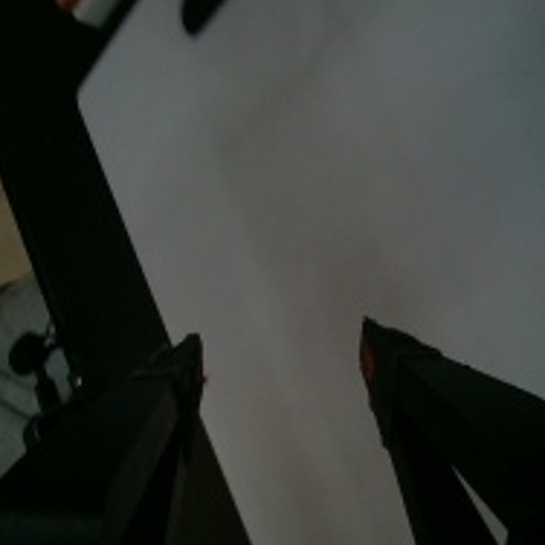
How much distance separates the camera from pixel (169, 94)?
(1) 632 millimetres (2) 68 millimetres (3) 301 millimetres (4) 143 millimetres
3
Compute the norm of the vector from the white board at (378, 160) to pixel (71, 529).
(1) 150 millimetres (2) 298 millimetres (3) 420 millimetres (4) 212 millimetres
4
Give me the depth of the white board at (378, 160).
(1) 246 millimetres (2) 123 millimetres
1
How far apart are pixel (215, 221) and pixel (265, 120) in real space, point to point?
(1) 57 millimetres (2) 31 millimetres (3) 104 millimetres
1
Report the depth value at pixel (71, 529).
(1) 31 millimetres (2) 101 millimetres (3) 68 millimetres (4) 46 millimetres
3
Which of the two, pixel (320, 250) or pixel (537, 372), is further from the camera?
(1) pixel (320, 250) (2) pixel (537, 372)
1
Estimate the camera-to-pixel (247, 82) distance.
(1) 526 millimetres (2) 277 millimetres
2
